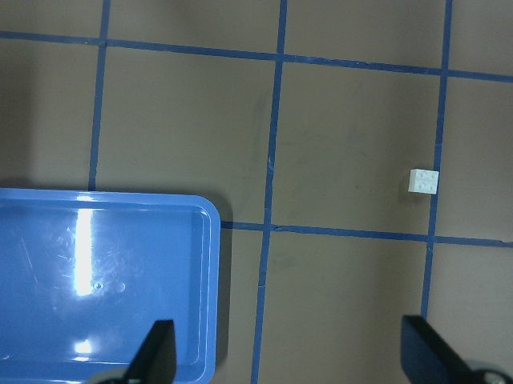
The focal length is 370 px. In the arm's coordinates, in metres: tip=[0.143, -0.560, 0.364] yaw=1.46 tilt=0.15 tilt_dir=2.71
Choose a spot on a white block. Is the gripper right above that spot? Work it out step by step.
White block: pixel (422, 180)
Going straight down, the gripper lands at: (255, 242)
Gap right in the picture ≈ 0.236 m
Gap up in the picture ≈ 0.081 m
Picture right, in the arm's axes = (cos(yaw), sin(yaw)) = (cos(1.46), sin(1.46)) = (0.111, 0.994)
Picture up, in the arm's axes = (-sin(yaw), cos(yaw)) = (-0.994, 0.111)
Move = gap right × picture right + gap up × picture up = 0.236 × (0.111, 0.994) + 0.081 × (-0.994, 0.111) = (-0.054, 0.244) m
Target = tip + move = (0.143, -0.560) + (-0.054, 0.244) = (0.089, -0.316) m
Length of the move = √((-0.054)² + 0.244²) = 0.250 m
Lined up (within 0.02 m)? 0.250 ≥ 0.02, so no
